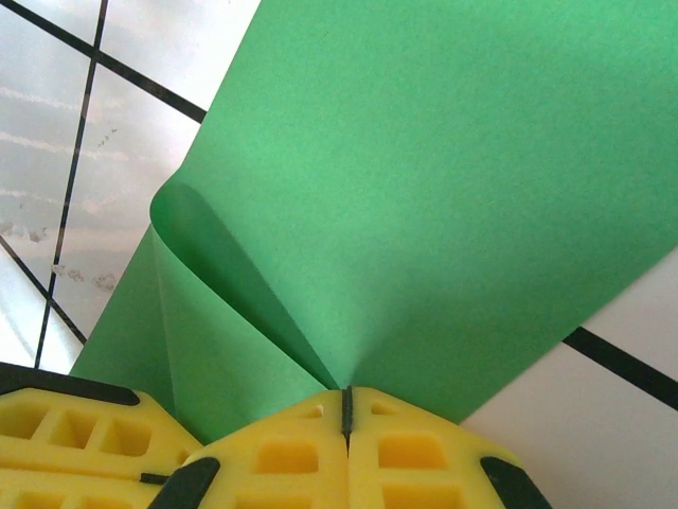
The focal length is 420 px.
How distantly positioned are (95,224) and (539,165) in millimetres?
145

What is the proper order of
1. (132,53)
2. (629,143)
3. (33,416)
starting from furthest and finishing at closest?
(132,53)
(33,416)
(629,143)

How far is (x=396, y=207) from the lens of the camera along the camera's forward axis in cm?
8.6

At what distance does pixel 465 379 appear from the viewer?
0.08 metres

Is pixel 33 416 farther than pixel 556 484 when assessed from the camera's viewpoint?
Yes

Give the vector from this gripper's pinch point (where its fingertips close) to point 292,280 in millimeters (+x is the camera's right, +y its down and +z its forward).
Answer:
(-13, -29, 9)

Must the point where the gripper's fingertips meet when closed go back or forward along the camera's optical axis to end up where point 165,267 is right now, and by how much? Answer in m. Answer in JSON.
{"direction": "forward", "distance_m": 0.024}

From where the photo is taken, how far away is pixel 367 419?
75mm

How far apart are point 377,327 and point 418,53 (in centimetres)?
5.6

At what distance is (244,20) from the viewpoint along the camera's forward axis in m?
0.10

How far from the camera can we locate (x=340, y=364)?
0.10 metres

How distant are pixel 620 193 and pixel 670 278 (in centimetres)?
1.5

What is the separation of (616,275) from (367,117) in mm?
55

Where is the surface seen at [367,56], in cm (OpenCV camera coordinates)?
(0.6, -4.2, 8.7)

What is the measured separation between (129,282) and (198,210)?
44mm

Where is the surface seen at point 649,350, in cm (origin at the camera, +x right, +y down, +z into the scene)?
(4.9, 1.4, 6.5)

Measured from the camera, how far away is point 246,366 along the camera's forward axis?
10.6cm

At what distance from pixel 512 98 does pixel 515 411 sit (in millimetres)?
57

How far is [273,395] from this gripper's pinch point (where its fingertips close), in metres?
0.02

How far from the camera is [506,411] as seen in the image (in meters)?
0.08

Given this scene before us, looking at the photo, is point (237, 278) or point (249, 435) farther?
point (237, 278)

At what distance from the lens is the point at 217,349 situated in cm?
11.1

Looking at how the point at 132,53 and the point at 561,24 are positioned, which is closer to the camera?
the point at 561,24

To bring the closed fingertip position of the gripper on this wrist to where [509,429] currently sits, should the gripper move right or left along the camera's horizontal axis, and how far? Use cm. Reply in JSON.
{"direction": "right", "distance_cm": 3.0}

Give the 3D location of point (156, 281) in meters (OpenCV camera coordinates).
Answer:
(-0.057, 0.007, 0.131)

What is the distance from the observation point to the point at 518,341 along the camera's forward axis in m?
0.08

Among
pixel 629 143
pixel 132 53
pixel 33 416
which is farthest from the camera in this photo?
pixel 132 53
